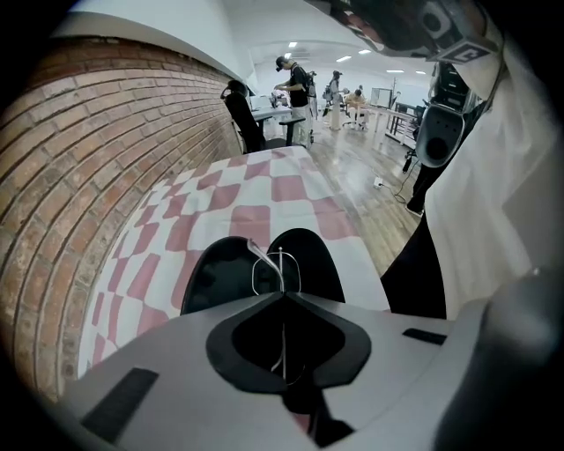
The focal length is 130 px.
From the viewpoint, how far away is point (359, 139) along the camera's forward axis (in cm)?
236.3

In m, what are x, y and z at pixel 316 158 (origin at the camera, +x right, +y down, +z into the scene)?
(0.522, -1.033, 1.877)

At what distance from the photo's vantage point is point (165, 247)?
19.0 centimetres

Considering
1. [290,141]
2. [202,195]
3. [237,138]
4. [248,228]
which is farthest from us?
[237,138]

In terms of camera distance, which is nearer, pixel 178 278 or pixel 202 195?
pixel 178 278

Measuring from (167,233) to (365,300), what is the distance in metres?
0.331

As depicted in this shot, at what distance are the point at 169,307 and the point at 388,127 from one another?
175.12 inches

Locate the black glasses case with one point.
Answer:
(216, 277)

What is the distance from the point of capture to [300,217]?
201 mm

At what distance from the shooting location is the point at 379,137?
242.1 cm

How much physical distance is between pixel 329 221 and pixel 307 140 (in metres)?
2.520

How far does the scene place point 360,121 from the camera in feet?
8.656

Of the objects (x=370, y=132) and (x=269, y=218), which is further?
(x=370, y=132)

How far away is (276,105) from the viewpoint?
171.3cm

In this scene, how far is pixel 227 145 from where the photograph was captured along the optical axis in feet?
4.069

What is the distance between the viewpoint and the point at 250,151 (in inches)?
42.80

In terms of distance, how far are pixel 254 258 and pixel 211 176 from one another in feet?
0.983

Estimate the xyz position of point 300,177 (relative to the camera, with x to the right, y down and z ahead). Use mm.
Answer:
(38, -102, 267)
